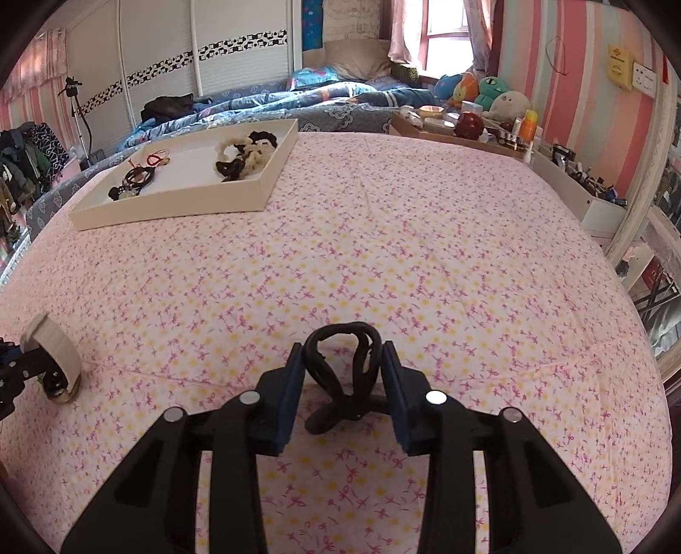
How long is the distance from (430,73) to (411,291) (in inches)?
85.55

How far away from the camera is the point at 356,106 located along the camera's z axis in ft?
2.236

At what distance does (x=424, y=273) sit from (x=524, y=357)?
0.097 meters

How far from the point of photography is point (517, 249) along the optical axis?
0.213 meters

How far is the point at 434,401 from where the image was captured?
71 millimetres

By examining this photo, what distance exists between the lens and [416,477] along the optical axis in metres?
0.096

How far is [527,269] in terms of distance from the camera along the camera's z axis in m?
0.195

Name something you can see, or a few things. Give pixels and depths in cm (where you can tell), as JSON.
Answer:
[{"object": "bedspread", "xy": [383, 239], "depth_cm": 21.4}, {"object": "black cord bracelet", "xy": [345, 367]}, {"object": "white organiser", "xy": [583, 188]}]

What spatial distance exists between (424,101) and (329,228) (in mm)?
964

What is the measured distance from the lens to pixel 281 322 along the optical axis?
0.524ft

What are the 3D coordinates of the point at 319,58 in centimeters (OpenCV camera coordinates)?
(-21.1, -214.5, 186.5)

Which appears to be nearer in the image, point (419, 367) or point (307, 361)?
point (307, 361)

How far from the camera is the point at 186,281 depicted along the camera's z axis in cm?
18.0

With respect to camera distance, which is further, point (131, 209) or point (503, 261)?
point (131, 209)

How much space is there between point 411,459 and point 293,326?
10.3cm

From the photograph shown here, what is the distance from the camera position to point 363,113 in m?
0.661

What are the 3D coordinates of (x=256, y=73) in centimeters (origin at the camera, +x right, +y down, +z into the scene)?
(-82.8, -199.5, 185.2)

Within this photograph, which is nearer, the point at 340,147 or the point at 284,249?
the point at 284,249
